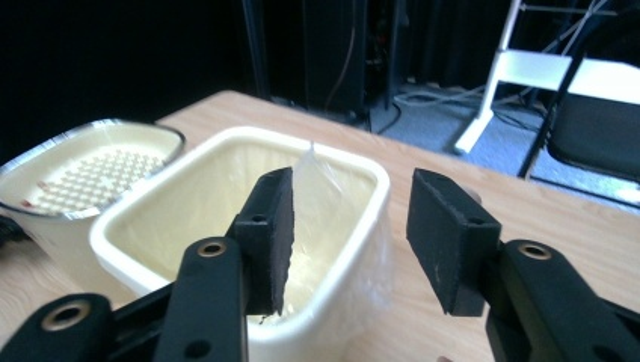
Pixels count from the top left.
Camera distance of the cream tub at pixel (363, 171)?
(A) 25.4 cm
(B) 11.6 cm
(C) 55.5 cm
(A)
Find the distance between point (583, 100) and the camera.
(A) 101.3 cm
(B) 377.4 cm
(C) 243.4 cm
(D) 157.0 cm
(A)
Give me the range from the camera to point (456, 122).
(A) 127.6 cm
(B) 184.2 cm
(B)
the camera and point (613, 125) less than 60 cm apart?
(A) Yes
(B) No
(B)
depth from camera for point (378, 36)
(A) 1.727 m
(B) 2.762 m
(A)
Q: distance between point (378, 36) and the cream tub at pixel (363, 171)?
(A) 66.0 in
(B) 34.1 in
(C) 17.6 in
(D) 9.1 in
(A)
